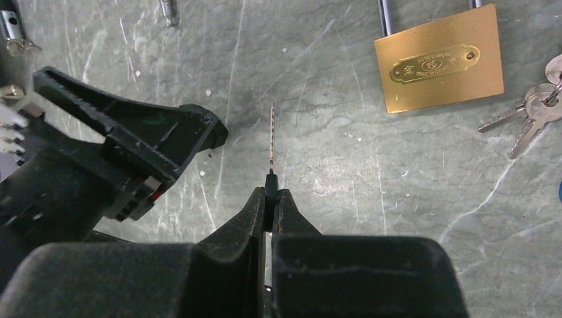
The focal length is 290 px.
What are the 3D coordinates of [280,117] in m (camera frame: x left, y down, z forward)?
(0.006, -0.036, 0.259)

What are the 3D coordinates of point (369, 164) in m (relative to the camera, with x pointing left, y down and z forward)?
(-0.067, 0.006, 0.230)

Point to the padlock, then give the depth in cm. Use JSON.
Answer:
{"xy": [437, 59], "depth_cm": 17.3}

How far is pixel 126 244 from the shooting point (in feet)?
0.11

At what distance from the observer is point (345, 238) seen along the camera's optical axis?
0.03 metres

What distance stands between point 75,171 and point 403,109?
215 millimetres

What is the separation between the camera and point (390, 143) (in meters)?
0.22

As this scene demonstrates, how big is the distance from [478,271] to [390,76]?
15.9 cm

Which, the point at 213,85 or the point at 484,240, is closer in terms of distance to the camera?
the point at 484,240

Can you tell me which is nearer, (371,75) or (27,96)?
(371,75)

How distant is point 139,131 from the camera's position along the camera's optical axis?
0.664ft

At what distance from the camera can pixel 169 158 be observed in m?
0.20

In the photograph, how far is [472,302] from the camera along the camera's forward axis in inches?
8.70

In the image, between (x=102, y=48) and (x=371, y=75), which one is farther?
(x=102, y=48)

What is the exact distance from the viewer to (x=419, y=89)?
183mm

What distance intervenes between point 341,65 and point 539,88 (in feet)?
0.40

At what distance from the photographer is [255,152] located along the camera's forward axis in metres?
0.28

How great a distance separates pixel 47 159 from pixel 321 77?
0.641 feet

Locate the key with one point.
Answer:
(272, 139)
